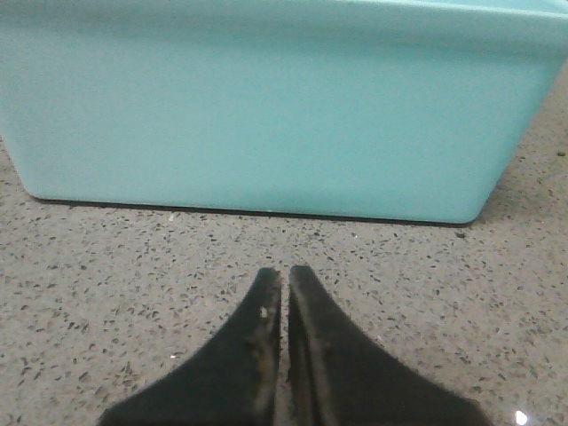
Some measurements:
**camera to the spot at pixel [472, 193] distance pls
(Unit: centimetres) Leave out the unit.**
20.7

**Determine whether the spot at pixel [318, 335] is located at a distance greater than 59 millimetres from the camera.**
yes

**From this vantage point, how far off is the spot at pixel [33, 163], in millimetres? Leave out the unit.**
197

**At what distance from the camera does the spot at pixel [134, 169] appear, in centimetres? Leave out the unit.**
19.9

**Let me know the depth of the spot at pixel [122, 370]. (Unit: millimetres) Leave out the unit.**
154

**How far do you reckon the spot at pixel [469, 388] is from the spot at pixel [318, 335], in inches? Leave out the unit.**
4.4

